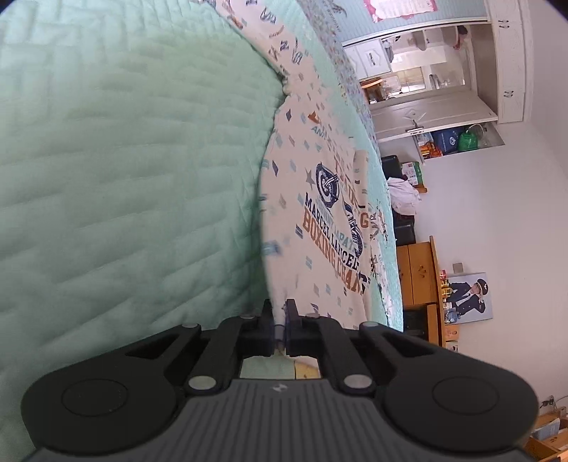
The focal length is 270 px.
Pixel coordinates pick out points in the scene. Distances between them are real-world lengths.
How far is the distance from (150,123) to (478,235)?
2.455 meters

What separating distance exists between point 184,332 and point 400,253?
1.732 meters

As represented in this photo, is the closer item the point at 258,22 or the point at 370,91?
the point at 258,22

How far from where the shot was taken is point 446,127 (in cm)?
216.3

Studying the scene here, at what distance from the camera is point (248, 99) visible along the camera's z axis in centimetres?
20.1

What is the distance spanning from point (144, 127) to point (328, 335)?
0.123 meters

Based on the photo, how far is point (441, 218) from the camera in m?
2.045

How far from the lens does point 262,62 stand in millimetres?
239

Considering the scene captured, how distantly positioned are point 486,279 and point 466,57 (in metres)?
2.535

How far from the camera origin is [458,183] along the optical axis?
6.856 ft

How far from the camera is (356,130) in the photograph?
29.50 inches

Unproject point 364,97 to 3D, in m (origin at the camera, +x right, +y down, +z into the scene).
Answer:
(0.520, -0.878, 1.380)

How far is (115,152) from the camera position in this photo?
0.093m

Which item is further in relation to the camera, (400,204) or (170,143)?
(400,204)

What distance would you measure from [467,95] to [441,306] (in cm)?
273.8

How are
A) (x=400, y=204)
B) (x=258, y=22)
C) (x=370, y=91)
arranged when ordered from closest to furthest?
(x=258, y=22)
(x=400, y=204)
(x=370, y=91)

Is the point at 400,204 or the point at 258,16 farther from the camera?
the point at 400,204

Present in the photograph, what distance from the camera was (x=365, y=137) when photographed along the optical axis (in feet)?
2.949

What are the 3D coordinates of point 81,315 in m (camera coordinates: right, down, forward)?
(-0.069, 0.026, 0.070)

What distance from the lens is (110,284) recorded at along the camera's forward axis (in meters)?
0.084

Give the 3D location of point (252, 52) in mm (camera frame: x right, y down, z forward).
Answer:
(-28, -196, 222)

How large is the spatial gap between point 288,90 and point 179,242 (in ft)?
0.795

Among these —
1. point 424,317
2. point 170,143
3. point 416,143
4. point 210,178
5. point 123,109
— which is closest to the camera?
point 123,109
